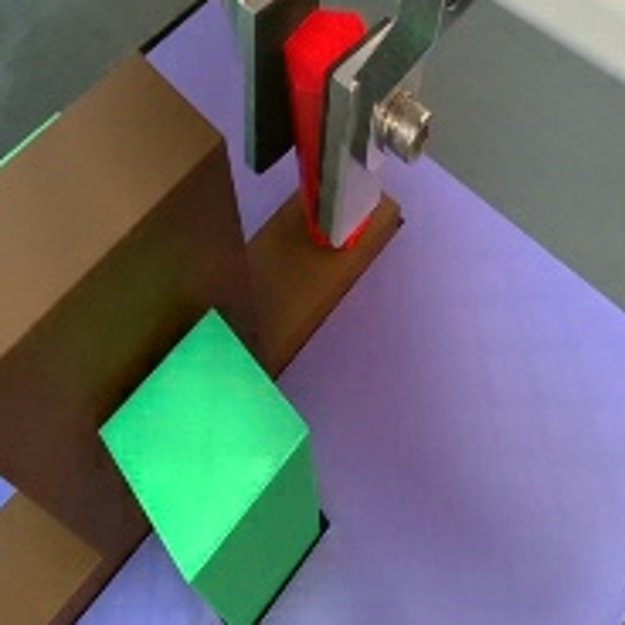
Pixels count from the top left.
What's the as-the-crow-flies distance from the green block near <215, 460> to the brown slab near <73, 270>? 0.037 m.
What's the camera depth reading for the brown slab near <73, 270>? 0.089 m.
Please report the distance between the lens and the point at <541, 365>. 0.164 m.
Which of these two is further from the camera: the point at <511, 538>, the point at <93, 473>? The point at <511, 538>.
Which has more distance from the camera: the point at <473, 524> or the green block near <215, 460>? The point at <473, 524>.
